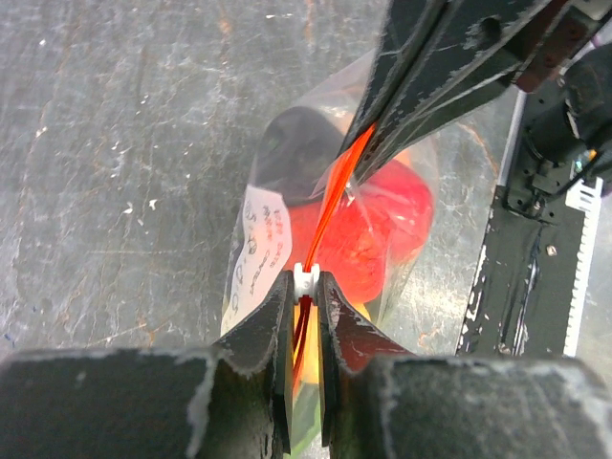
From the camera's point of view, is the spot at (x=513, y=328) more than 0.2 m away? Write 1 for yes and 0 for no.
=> 1
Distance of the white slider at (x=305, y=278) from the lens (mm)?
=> Roughly 132 mm.
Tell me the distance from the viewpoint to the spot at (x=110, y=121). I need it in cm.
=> Somewhere near 40.0 cm.
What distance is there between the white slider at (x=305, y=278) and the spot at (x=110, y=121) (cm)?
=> Roughly 36.9 cm.
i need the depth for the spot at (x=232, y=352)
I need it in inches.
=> Somewhere near 2.9 in.
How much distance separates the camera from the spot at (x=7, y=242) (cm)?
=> I'd say 36.1 cm.
